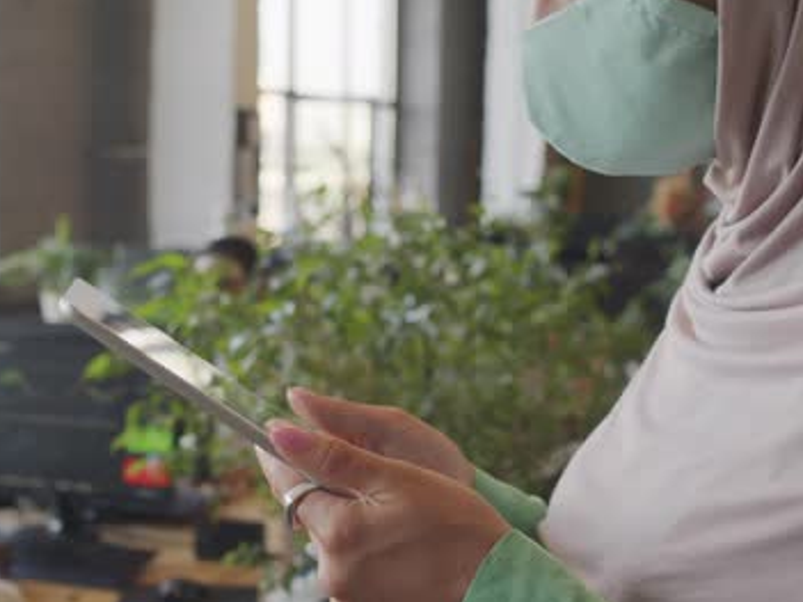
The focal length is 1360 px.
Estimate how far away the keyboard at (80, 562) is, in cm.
259.0
